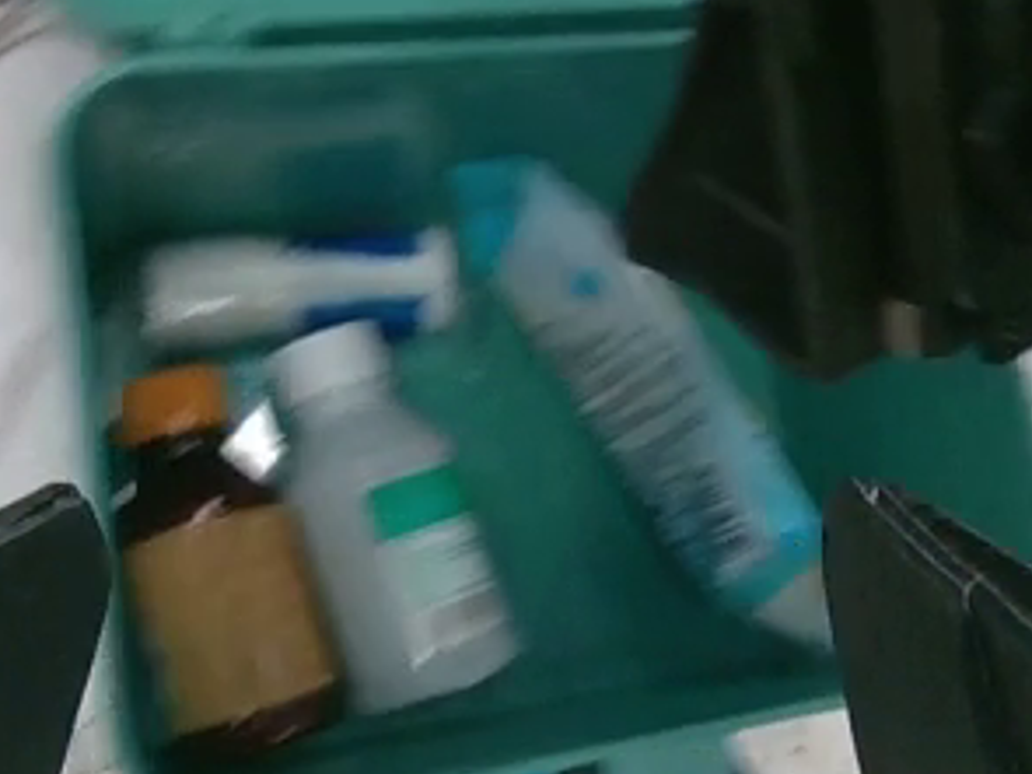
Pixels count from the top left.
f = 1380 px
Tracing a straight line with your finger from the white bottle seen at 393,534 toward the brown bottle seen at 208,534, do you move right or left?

Left

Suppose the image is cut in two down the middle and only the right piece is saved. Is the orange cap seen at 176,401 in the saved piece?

No

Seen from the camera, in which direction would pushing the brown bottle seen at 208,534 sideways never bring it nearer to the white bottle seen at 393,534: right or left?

Left

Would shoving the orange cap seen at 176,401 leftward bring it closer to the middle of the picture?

No

